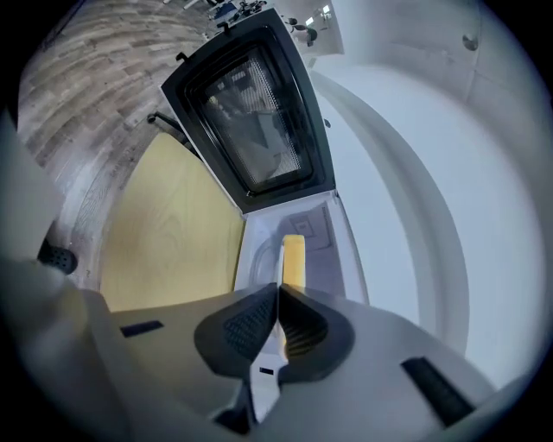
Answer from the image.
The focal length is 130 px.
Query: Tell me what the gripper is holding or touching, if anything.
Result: It appears to be holding a long, yellow, block-like object between its two dark fingertips.
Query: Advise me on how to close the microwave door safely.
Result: Move the gripper and anything it holds clear of the opening, then swing the door gently until it latches.
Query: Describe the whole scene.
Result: A wide-angle view looks past a gripper with dark, textured fingertips toward an open microwave with a pale interior and a black-framed door. A yellow, block-like object is at the fingertips, in front of the microwave's opening. A light wooden surface and a wood-patterned floor are to the left, and white curved surfaces are to the right.
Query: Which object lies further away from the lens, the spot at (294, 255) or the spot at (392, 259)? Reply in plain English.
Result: The spot at (392, 259).
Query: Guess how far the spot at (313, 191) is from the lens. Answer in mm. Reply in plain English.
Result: It's about 278 mm away.
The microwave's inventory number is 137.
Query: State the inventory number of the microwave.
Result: 137
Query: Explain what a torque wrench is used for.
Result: It tightens a nut or bolt to a chosen torque so that it is neither too loose nor too tight.
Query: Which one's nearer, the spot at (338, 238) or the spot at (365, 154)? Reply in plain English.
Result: The spot at (338, 238), it seems.
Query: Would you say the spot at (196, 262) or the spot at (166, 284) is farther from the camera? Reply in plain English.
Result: That would be the spot at (196, 262).
